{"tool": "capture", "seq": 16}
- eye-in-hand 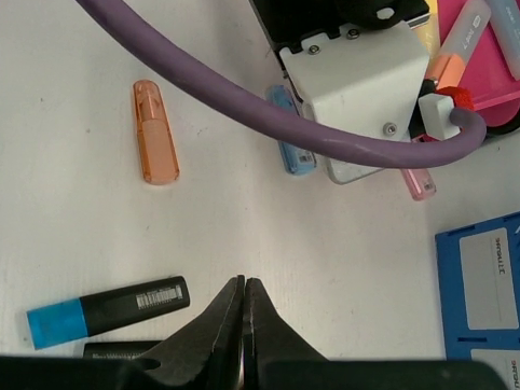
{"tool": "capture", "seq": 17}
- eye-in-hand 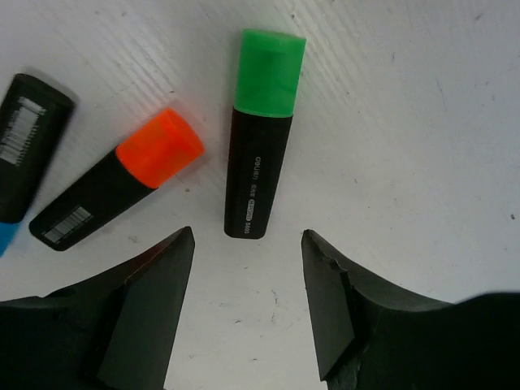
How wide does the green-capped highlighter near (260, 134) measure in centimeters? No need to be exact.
3 cm
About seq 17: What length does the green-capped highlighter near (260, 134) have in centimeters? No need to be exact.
10 cm
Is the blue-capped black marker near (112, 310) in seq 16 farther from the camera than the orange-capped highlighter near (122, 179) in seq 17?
yes
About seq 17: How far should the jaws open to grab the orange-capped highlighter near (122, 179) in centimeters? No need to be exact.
3 cm
